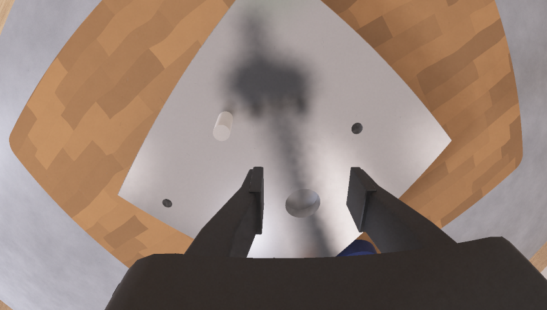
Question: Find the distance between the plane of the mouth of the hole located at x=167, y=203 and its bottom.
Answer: Approximately 0.008 m

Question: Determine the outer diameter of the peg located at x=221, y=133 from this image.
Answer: Approximately 0.010 m

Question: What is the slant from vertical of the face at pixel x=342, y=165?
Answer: Approximately 90°

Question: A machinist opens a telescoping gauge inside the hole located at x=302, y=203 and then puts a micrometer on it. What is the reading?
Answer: Approximately 0.030 m

